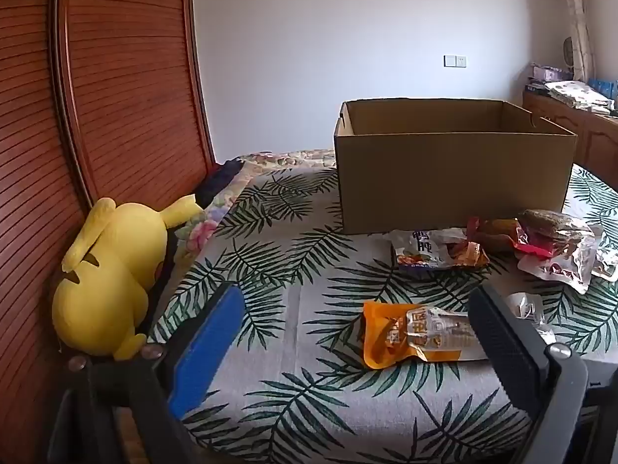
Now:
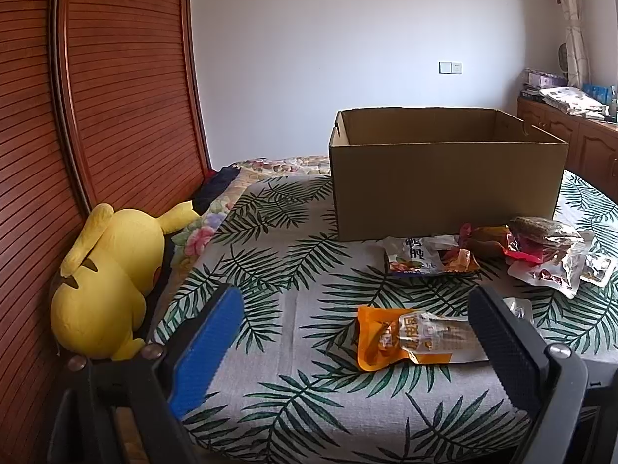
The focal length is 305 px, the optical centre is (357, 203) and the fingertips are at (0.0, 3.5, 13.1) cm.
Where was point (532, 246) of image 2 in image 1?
[541, 240]
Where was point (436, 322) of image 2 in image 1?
[444, 318]
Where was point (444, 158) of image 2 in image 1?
[451, 147]
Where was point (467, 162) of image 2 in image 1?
[475, 152]
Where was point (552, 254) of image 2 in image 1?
[563, 248]
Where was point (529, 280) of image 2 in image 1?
[540, 274]
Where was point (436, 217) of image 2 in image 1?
[443, 211]
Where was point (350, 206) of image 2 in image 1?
[356, 199]
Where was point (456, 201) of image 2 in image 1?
[464, 193]
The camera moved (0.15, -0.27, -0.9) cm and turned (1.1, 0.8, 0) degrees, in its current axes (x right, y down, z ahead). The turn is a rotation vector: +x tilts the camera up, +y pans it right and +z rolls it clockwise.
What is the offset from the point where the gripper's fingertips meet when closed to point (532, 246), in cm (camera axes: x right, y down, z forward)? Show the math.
In image 1: (541, 240)
Lens distortion: too large to triangulate
Estimated depth ≈ 28.5 cm
Right of the camera ≈ 18.6 cm
Down from the camera ≈ 4.6 cm
From the fingertips = (right, down, depth) − fingertips = (18.6, 4.6, 28.5) − (0.0, 3.5, 13.1) = (18.6, 1.1, 15.4) cm
Would closing now pinch that exact spot? no
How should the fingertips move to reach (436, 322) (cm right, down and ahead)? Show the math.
In image 1: (444, 318)
Lens distortion: small
Corrected for the turn = (444, 318) rotated by (-1.1, -0.8, 0) degrees = (440, 324)
Shift in x = 440 − 436 = 4 px, too small to triangulate
Estimated depth ≈ 22.2 cm
Right of the camera ≈ 6.2 cm
Down from the camera ≈ 9.4 cm
From the fingertips = (right, down, depth) − fingertips = (6.2, 9.4, 22.2) − (0.0, 3.5, 13.1) = (6.2, 5.9, 9.1) cm
Would closing now pinch that exact spot? no
